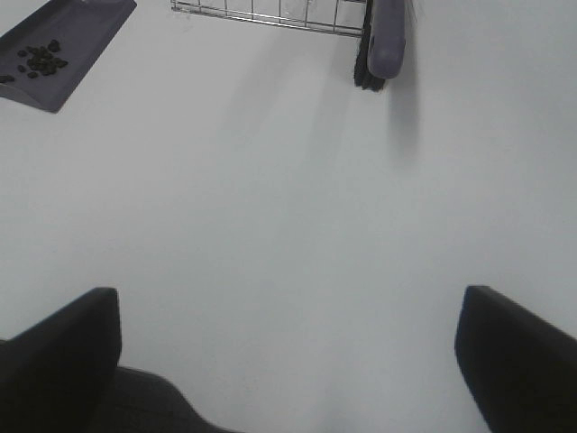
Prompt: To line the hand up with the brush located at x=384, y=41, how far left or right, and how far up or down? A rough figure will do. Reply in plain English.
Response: 8 cm to the right and 6 cm up.

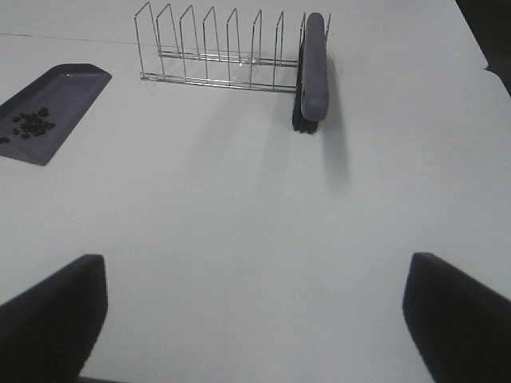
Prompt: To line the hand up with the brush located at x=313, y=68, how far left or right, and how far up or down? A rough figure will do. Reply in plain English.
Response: 7 cm to the right and 3 cm up.

